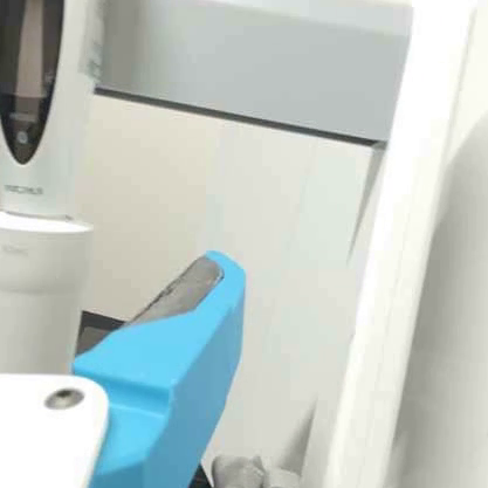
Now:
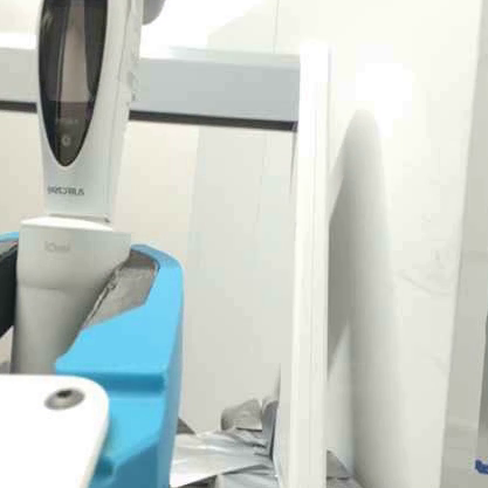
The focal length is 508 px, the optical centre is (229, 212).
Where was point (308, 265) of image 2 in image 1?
[363, 411]
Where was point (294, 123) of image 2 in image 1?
[379, 140]
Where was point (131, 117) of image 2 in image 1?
[99, 93]
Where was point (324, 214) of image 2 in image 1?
[408, 327]
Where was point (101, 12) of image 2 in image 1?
moved
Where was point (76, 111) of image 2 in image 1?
moved
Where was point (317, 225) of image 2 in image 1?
[392, 344]
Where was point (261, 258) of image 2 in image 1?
[294, 278]
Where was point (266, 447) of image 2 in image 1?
out of view
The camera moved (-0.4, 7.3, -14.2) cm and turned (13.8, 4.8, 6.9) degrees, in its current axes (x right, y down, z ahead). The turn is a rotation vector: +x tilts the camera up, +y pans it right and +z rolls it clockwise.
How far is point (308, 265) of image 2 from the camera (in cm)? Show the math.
In image 1: (363, 411)
Lens distortion: small
With the camera's turn undone = (363, 411) rotated by (-13.8, -4.8, -6.9) degrees = (366, 545)
Parallax in y = 545 - 265 = 280 px
Pixels from centre = 545 - 212 = 333 px
Depth = (focal length * move down - pixels from centre * move ahead) / parallax = (508 * 7.3 - 333 * (-14.2)) / 280 = (3708.4 - (-4728.6)) / 280 = 8437 / 280 = 30.1 cm
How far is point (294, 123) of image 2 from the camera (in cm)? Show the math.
In image 1: (379, 140)
Lens distortion: small
With the camera's turn undone = (379, 140) rotated by (-13.8, -4.8, -6.9) degrees = (330, 248)
Parallax in y = 248 - 123 = 125 px
Pixels from centre = 248 - 212 = 36 px
Depth = (focal length * move down - pixels from centre * move ahead) / parallax = (508 * 7.3 - 36 * (-14.2)) / 125 = (3708.4 - (-511.2)) / 125 = 4219.6 / 125 = 33.8 cm
